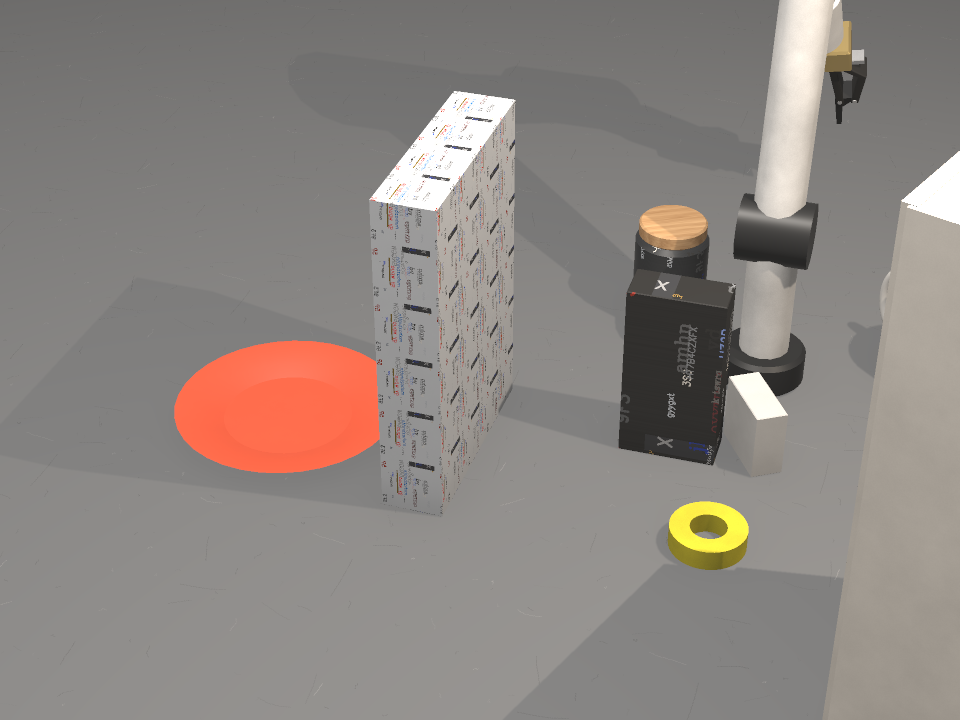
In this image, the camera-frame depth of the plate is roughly 5 feet.
